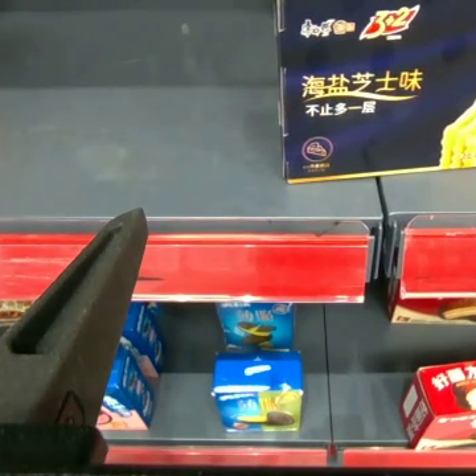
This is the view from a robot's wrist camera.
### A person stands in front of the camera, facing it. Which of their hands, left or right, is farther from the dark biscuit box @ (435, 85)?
right

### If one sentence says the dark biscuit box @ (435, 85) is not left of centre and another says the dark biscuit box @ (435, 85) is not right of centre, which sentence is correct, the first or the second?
the first

